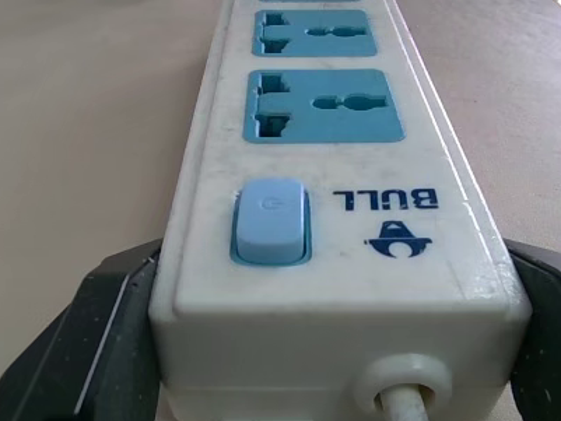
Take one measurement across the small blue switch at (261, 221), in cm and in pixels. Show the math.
Physical size ≈ 1.1 cm
Opposite edges: (235, 221), (305, 221)
Size in pixels = 305 - 235 = 70 px
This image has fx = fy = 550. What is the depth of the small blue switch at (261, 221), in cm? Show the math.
Distance = focal length · physical size / size in pixels = 550 · 1.1 / 70 = 8.6 cm
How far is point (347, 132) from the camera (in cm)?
11.2
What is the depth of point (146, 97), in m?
0.186
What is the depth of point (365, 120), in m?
0.116
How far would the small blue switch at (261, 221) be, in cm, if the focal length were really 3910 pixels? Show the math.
Distance = focal length · physical size / size in pixels = 3910 · 1.1 / 70 = 61.4 cm
